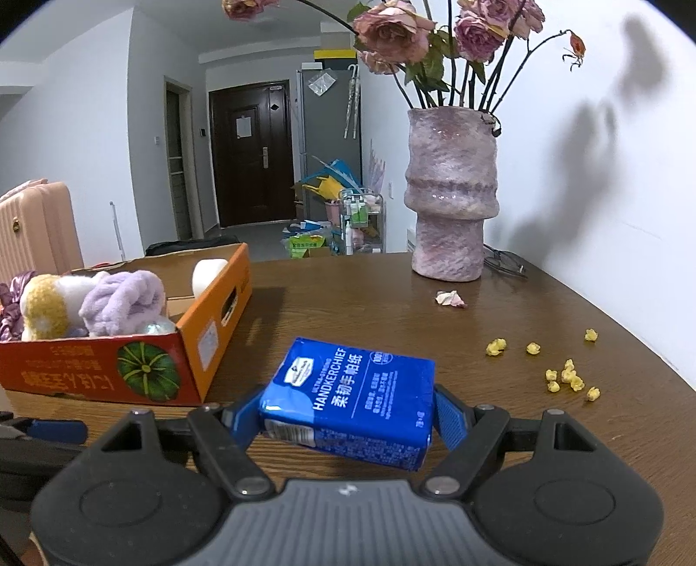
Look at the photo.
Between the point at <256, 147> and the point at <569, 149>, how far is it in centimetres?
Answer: around 457.7 cm
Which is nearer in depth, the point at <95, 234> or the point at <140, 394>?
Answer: the point at <140, 394>
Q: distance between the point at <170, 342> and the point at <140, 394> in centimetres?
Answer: around 7.0 cm
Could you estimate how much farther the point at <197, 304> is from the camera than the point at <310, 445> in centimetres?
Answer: around 11.5 cm
